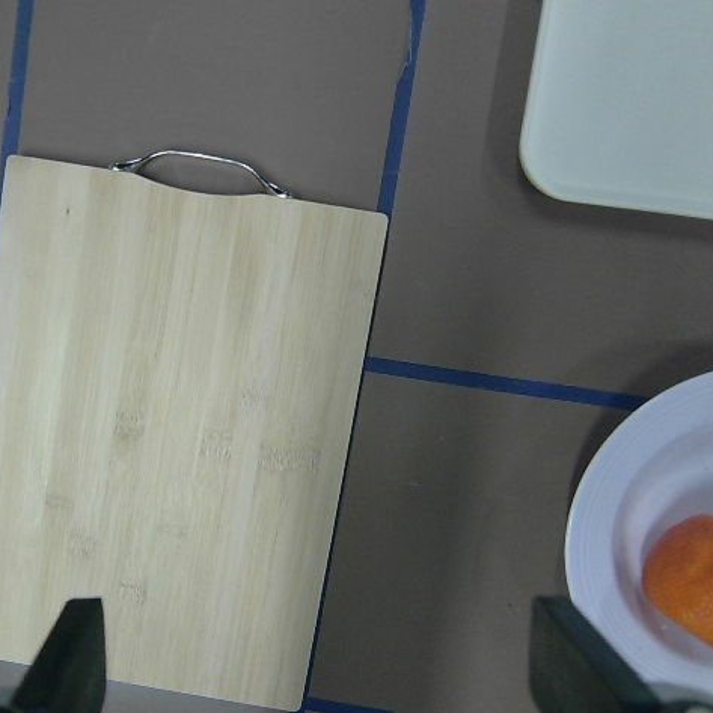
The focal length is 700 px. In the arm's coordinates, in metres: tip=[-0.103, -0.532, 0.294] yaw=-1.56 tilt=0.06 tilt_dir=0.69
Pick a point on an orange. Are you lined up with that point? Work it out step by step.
Orange: at (691, 566)
Going straight down, the gripper lands at: (297, 422)
Error right in the image ~ 0.235 m
Error up in the image ~ -0.088 m
Image right, in the arm's axes = (cos(yaw), sin(yaw)) = (cos(-1.56), sin(-1.56)) = (0.011, -1.000)
Image up, in the arm's axes = (-sin(yaw), cos(yaw)) = (1.000, 0.011)
Move = error right * image right + error up * image up = 0.235 * (0.011, -1.000) + (-0.088) * (1.000, 0.011) = (-0.085, -0.236) m
New position = tip + move = (-0.103, -0.532) + (-0.085, -0.236) = (-0.188, -0.768) m
Distance to move = sqrt((-0.085)**2 + (-0.236)**2) = 0.251 m
Lined up (within 0.02 m)? 0.251 >= 0.02, so no
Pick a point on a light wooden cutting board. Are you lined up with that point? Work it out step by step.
Light wooden cutting board: at (178, 332)
Going straight down, the gripper lands at: (297, 422)
Error right in the image ~ -0.075 m
Error up in the image ~ 0.060 m
Image right, in the arm's axes = (cos(yaw), sin(yaw)) = (cos(-1.56), sin(-1.56)) = (0.011, -1.000)
Image up, in the arm's axes = (-sin(yaw), cos(yaw)) = (1.000, 0.011)
Move = error right * image right + error up * image up = -0.075 * (0.011, -1.000) + 0.060 * (1.000, 0.011) = (0.059, 0.076) m
New position = tip + move = (-0.103, -0.532) + (0.059, 0.076) = (-0.044, -0.456) m
Distance to move = sqrt(0.059**2 + 0.076**2) = 0.096 m
Lined up (within 0.02 m)? 0.096 >= 0.02, so no
